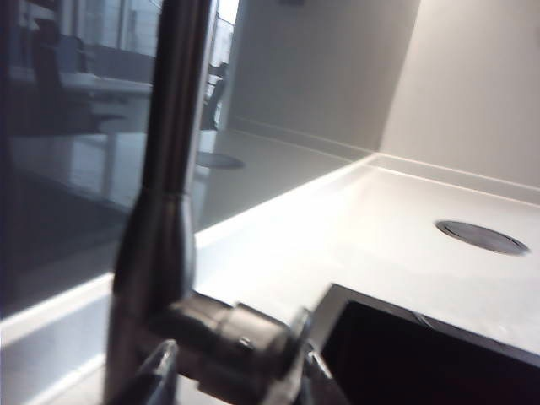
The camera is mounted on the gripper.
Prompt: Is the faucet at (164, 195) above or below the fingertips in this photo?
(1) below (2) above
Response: (2) above

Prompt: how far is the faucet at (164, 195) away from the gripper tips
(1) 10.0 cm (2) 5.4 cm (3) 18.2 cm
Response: (1) 10.0 cm

